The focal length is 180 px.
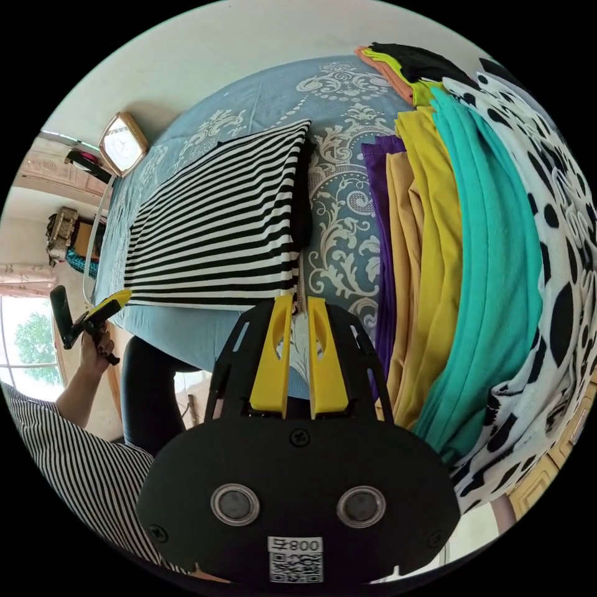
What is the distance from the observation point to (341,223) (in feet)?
0.638

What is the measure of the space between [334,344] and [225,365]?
2.07 inches

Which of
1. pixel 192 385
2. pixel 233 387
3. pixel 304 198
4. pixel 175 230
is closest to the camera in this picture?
pixel 233 387

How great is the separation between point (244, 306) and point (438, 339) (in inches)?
7.97

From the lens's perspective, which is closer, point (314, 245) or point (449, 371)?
point (449, 371)

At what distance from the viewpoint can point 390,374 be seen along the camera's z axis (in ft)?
0.476

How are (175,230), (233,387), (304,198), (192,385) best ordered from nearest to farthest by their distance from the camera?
1. (233,387)
2. (304,198)
3. (175,230)
4. (192,385)

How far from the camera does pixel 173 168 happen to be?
0.348 m

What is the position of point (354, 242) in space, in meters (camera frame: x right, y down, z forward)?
(0.062, -0.071, 0.189)

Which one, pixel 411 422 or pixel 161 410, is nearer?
pixel 411 422

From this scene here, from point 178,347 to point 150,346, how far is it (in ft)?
0.557

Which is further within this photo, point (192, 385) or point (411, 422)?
point (192, 385)

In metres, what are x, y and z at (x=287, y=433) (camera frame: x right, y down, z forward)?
(-0.004, 0.040, 0.045)

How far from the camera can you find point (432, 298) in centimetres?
10.6

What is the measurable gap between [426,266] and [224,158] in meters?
0.377

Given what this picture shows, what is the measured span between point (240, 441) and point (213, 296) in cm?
22.6

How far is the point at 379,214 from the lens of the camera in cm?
16.4

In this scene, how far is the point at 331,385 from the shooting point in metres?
0.067

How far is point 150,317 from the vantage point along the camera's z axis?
0.317 m

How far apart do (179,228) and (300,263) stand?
0.274 m

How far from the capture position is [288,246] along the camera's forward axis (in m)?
0.187

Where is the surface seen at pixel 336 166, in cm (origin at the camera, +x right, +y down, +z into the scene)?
(4.9, -19.1, 19.7)

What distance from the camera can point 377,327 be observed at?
17.2cm
